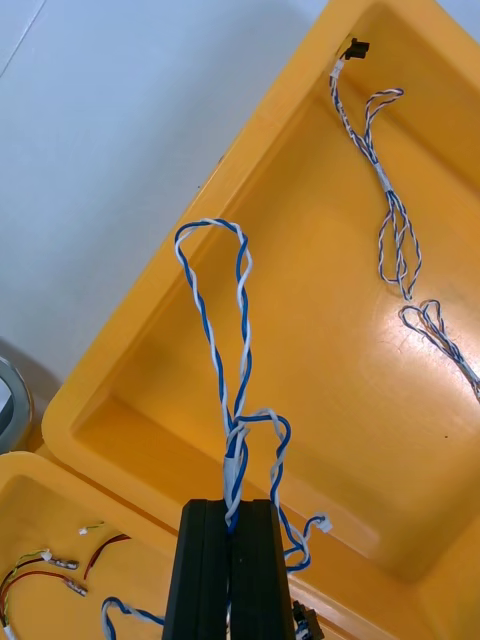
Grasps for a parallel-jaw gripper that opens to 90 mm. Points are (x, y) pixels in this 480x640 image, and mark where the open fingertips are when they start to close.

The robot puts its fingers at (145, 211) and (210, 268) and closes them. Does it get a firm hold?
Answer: Yes

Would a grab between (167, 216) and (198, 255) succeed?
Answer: Yes

